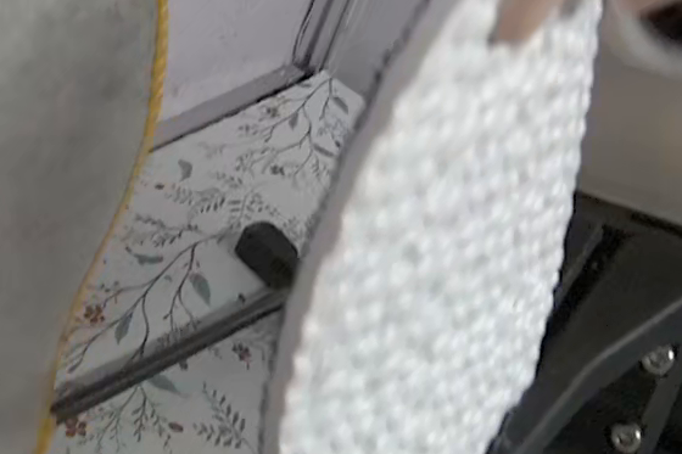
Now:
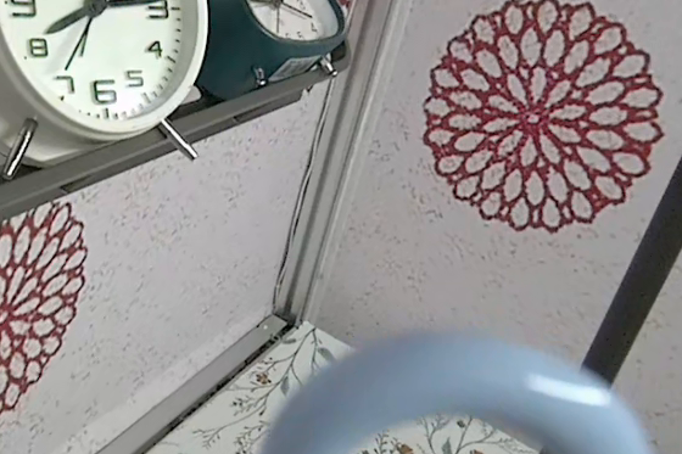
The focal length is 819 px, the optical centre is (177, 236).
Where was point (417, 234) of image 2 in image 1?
out of view
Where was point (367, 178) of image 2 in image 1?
out of view
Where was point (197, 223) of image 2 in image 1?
out of view
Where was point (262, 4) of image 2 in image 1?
out of view
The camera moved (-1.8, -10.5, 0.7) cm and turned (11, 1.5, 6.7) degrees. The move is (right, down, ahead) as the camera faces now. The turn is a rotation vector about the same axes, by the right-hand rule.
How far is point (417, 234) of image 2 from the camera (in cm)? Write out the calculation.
Same point in image 1: out of view, so can't triangulate
Estimated depth ≈ 90.5 cm
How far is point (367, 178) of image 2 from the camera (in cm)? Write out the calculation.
Same point in image 1: out of view, so can't triangulate
Estimated depth ≈ 92.4 cm
